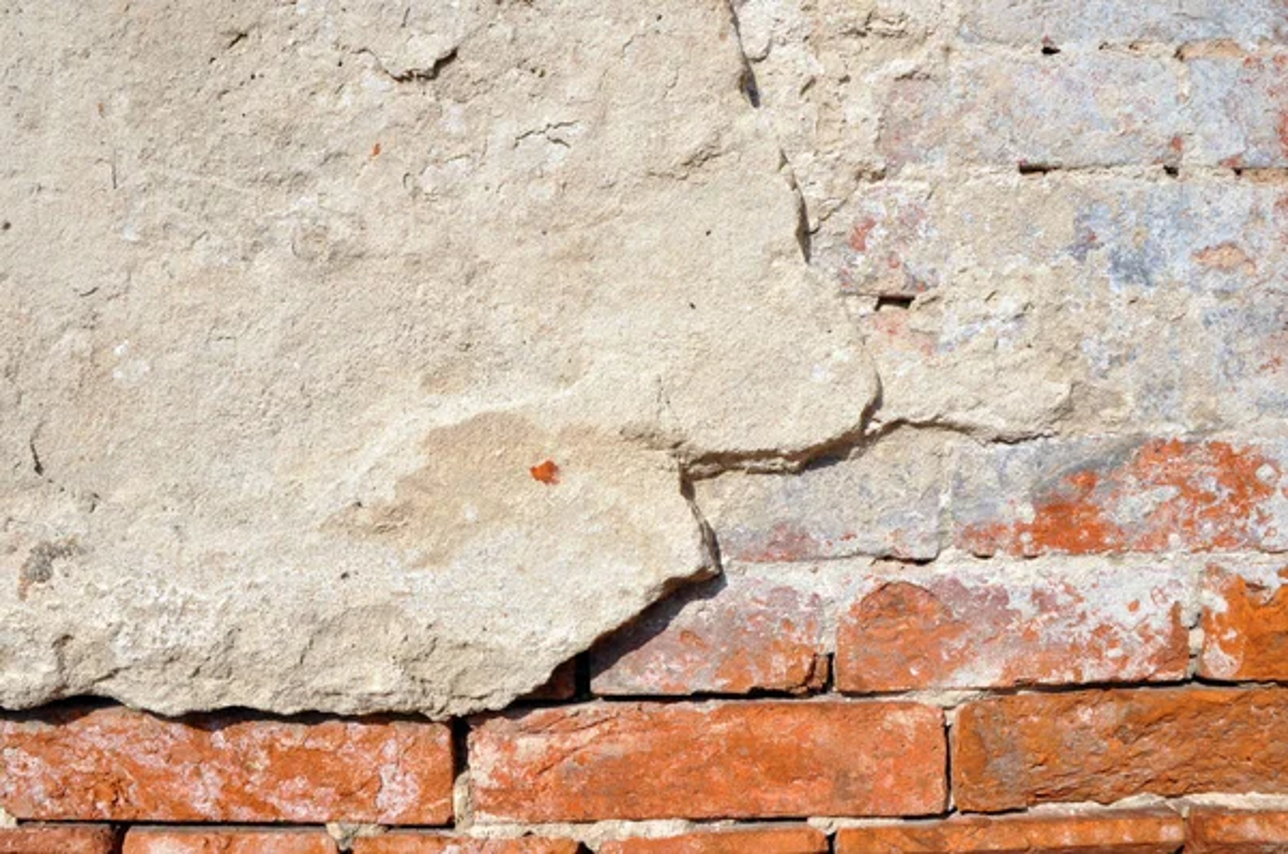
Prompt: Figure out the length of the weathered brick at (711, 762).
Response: 9.8 inches

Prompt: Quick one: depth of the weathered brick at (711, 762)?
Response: 37.1 inches

